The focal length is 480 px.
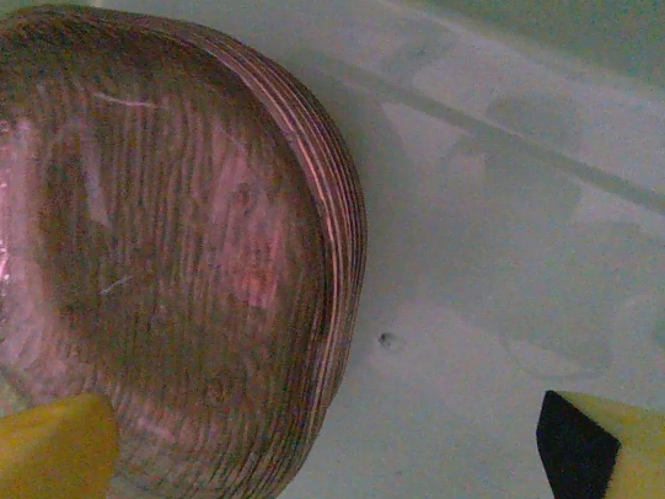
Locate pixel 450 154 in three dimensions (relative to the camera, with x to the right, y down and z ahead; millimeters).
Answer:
(35, -28, 144)

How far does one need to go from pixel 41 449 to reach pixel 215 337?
78mm

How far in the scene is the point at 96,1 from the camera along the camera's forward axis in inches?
6.81

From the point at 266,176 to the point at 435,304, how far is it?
6.9 centimetres

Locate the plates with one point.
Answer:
(141,259)

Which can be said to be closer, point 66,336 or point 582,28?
point 582,28

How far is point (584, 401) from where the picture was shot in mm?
85

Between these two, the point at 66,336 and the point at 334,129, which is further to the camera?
the point at 66,336

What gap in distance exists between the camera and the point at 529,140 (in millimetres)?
136

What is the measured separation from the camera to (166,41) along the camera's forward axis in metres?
0.121

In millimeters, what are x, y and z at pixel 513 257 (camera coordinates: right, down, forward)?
(53, 2, 144)

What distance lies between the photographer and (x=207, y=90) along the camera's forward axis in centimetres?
12.1

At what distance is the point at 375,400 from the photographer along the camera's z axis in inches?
6.57

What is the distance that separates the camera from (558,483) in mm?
89

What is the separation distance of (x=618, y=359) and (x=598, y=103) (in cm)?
7.2

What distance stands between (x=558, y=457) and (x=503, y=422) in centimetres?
6.9

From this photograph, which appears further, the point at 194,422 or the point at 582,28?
the point at 194,422

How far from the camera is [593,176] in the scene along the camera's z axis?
0.436 feet
